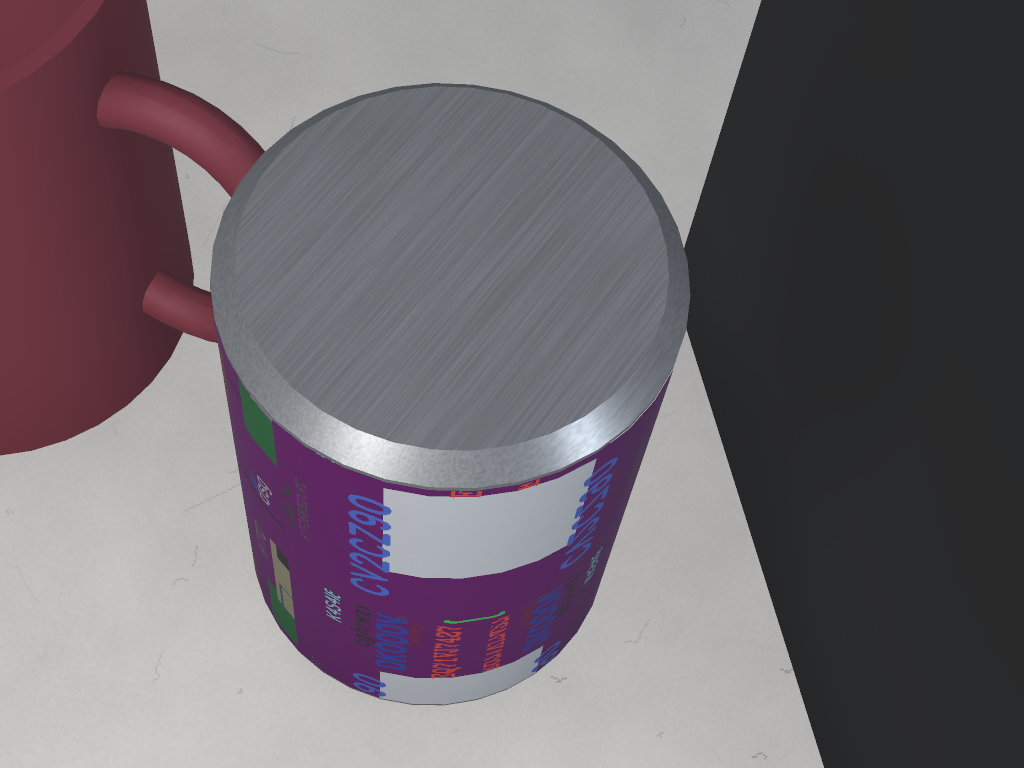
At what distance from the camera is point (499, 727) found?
1.044ft

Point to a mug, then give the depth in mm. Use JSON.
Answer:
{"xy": [95, 214], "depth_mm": 289}

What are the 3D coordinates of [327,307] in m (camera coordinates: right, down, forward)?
(-0.027, -0.011, 0.234)

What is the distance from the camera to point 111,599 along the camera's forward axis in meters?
0.33

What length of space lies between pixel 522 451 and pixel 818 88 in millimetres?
89

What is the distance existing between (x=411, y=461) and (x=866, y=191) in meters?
0.09

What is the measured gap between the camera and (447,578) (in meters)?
0.26

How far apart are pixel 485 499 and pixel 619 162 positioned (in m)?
0.06

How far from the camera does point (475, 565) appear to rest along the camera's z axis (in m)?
0.25

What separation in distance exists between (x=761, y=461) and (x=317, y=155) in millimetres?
127

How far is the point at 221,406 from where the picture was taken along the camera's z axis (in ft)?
1.14

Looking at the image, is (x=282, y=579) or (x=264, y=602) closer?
(x=282, y=579)

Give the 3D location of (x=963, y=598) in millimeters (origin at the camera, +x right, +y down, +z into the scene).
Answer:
(70, 33, 243)

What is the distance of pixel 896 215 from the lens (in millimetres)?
246

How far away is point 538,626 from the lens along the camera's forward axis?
292 millimetres

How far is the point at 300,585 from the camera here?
0.28 m

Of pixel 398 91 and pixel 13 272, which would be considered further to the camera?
pixel 13 272

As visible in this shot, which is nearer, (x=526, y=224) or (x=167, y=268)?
(x=526, y=224)
